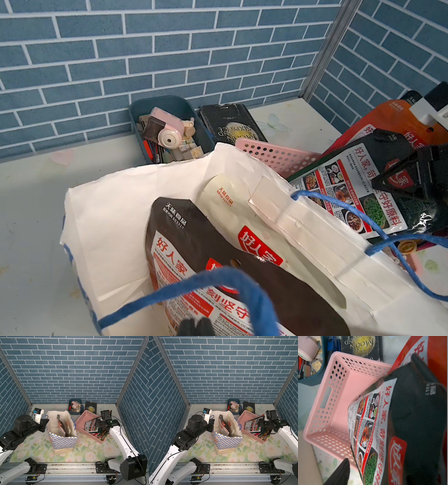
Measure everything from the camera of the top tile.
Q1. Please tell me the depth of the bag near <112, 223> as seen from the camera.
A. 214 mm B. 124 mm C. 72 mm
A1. A. 214 mm

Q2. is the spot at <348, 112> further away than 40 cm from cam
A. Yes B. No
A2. A. Yes

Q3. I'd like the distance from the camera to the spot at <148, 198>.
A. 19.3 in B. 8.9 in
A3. B. 8.9 in

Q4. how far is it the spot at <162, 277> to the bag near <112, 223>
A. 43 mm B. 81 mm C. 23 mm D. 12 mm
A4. B. 81 mm

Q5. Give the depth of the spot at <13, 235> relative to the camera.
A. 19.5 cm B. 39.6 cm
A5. B. 39.6 cm

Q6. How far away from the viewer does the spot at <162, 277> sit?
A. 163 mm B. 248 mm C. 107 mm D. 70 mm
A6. B. 248 mm

